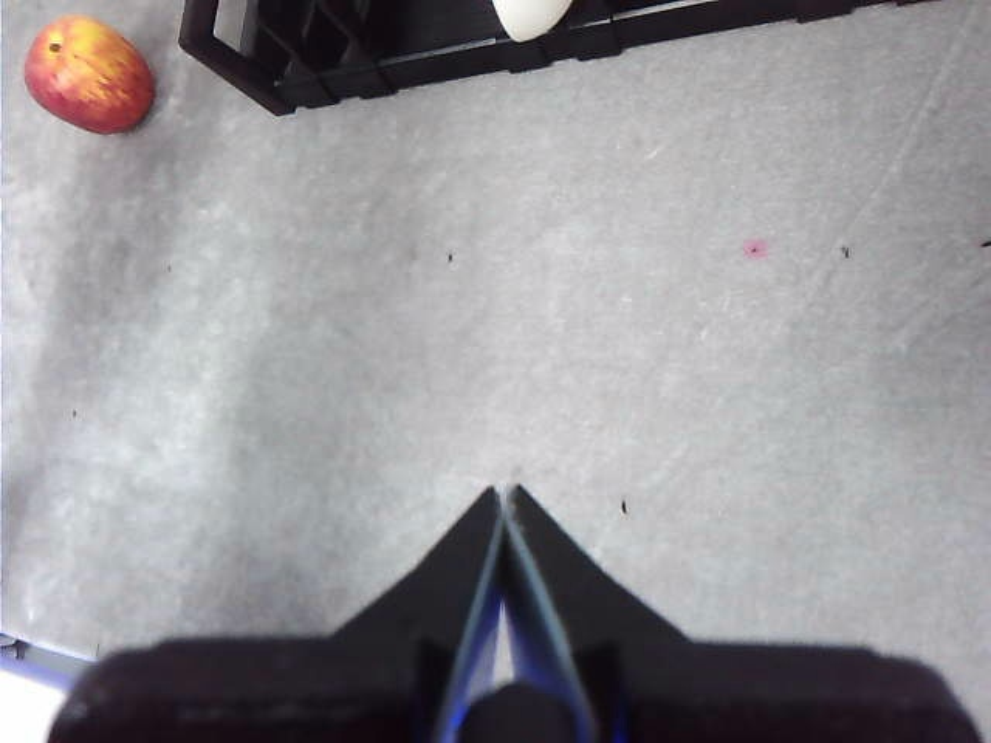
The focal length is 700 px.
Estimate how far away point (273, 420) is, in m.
0.421
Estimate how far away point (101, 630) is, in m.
0.445
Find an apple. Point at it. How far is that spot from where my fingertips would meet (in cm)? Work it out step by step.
Where the fingertips would meet: pixel (507, 503), depth ≈ 13.4 cm
Apple: pixel (87, 76), depth ≈ 46.3 cm
Forward = object depth - fingertip depth = 46.3 - 13.4 = 32.9 cm
Right of the fingertips ≈ -27.8 cm
Down from the fingertips ≈ -22.0 cm
Distance = √(forward² + right² + down²) = √(32.9² + (-27.8)² + (-22.0)²) = 48.4 cm
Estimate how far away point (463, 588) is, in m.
0.091
